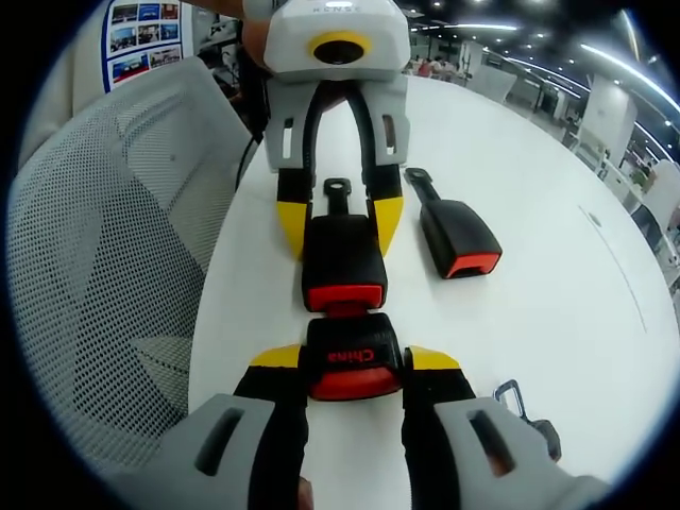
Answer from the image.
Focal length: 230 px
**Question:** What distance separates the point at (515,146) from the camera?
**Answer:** 14.3 in

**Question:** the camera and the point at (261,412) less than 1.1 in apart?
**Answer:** no

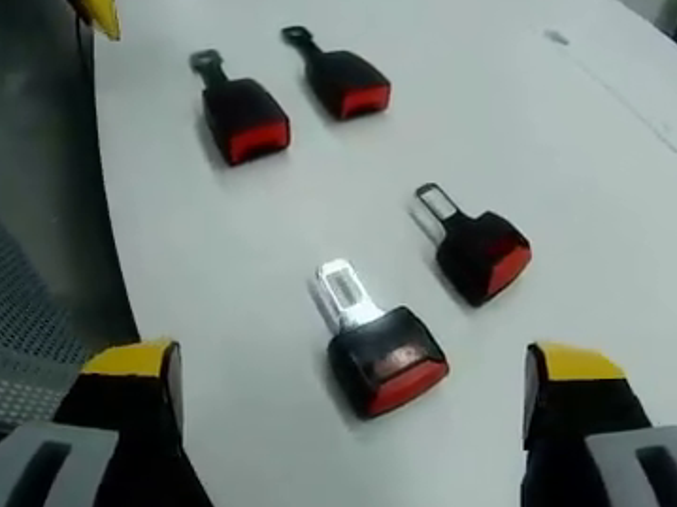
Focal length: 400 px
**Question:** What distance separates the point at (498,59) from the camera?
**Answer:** 16.3 in

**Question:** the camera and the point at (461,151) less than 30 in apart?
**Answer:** yes

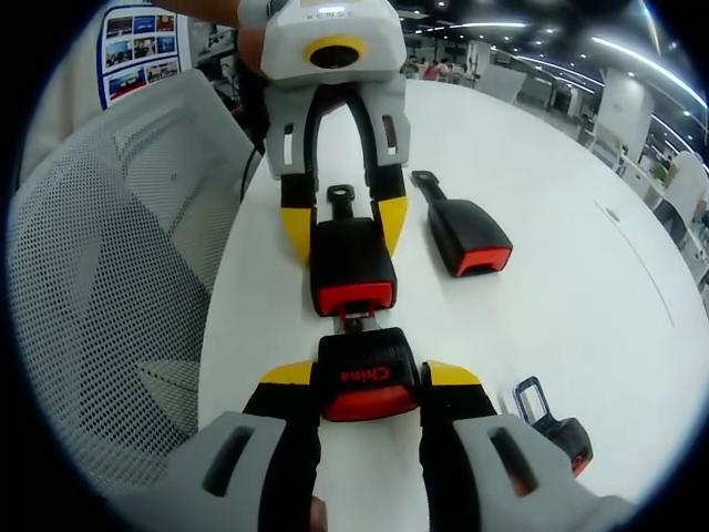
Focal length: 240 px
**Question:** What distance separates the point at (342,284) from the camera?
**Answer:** 5.1 in

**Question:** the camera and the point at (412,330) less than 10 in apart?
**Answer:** yes

